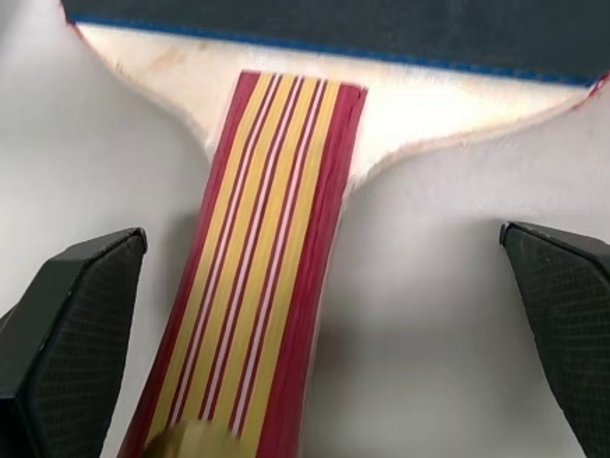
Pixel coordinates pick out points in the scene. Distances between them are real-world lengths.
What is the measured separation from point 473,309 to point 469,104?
0.04 metres

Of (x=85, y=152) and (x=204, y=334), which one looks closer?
(x=204, y=334)

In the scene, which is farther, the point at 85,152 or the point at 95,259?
the point at 85,152

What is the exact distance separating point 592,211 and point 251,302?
72 millimetres

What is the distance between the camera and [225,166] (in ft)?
0.34

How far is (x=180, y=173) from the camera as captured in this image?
0.12 meters

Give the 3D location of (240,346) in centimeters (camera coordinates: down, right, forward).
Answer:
(1.9, -1.0, 9.0)

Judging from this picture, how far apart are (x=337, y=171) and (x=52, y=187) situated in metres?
0.07

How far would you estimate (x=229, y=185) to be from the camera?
0.10 meters

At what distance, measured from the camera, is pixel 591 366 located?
0.08m

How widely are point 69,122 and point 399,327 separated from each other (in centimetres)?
9.1

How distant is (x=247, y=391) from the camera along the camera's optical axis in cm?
8.6

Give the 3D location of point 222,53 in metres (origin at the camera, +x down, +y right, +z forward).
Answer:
(-0.039, -0.018, 0.119)

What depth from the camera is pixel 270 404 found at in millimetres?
87

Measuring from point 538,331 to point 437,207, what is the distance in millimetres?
32

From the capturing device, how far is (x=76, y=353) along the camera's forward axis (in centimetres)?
6.9

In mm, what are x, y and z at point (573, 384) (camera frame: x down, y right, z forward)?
(23, 40, 86)

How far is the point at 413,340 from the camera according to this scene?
0.11 meters

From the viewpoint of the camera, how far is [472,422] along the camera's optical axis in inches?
3.98

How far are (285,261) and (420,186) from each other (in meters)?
0.04
